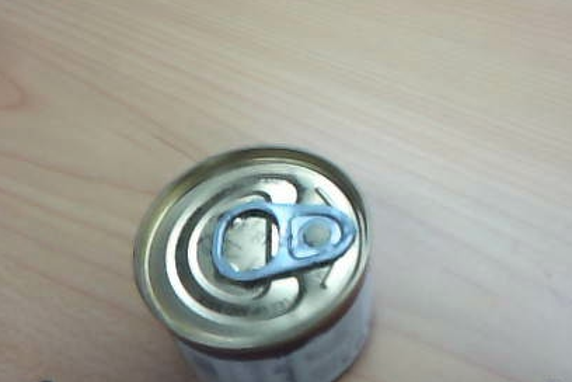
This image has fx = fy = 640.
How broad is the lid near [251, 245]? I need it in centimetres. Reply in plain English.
5.3 cm

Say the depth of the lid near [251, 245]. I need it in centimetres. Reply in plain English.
It's 14.6 cm away.

